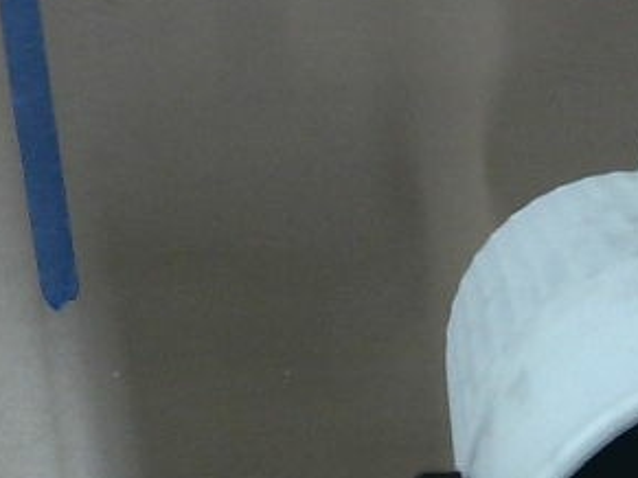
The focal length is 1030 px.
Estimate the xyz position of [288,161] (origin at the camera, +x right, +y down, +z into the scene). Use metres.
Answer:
(-0.008, -0.021, 0.273)

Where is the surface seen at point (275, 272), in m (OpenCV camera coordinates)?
(-0.012, 0.009, 0.280)

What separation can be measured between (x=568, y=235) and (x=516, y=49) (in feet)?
0.290

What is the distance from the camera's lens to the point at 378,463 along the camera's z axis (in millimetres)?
293

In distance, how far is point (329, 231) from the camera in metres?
0.277

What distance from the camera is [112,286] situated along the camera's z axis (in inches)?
11.04

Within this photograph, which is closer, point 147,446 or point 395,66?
point 395,66

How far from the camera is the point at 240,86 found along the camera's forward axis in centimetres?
26.8

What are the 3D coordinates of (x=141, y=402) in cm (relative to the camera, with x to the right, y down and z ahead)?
(-4.9, 4.5, 28.8)

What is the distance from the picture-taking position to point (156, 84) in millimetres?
268

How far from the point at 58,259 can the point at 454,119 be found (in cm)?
11.2

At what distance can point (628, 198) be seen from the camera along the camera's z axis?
0.671ft

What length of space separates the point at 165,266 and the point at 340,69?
0.071 m

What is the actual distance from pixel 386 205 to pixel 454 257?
24 millimetres

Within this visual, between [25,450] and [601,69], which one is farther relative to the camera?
[25,450]

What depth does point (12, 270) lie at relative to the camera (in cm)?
27.9

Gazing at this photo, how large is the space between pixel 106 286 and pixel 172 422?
0.140ft

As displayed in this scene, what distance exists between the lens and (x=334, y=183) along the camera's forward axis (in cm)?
27.4

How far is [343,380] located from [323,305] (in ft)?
0.073

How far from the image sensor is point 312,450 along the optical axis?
292mm

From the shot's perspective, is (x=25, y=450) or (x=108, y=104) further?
(x=25, y=450)
